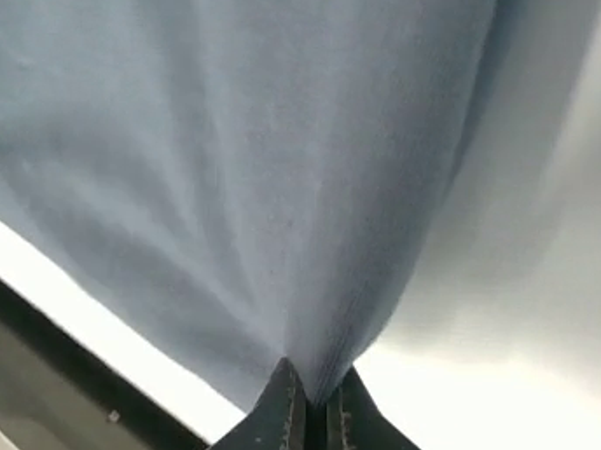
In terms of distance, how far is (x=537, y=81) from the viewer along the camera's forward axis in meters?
0.129

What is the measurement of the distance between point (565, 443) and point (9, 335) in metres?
0.311

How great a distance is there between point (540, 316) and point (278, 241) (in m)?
0.062

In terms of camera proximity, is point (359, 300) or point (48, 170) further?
point (48, 170)

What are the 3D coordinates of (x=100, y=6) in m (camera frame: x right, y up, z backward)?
(-0.053, 0.058, -0.191)

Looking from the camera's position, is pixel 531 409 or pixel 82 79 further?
pixel 82 79

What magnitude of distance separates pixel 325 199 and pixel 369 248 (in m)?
0.014

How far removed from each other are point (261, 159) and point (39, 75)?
97 mm

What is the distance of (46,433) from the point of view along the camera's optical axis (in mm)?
400

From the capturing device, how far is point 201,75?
0.562ft

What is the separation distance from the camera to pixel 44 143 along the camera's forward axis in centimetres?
22.7

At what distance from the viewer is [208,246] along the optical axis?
18.1 centimetres

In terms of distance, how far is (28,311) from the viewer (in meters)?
0.366

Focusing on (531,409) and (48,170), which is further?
(48,170)

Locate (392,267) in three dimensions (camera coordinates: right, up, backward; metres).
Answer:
(0.020, -0.009, -0.146)

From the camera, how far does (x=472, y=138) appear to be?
0.141m

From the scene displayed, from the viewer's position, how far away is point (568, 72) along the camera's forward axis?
126mm
